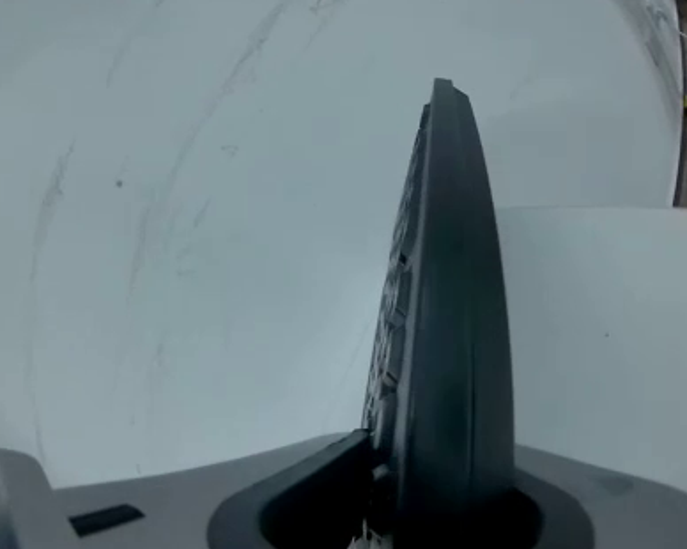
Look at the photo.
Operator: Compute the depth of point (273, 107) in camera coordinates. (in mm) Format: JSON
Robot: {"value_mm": 203}
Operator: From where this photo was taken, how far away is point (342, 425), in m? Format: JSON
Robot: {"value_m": 0.248}
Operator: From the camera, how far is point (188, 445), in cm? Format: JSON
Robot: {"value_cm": 22.4}
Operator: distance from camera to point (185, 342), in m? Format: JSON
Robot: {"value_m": 0.213}
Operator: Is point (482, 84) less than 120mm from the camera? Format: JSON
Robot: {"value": false}
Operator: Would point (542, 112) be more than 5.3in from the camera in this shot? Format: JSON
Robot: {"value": true}
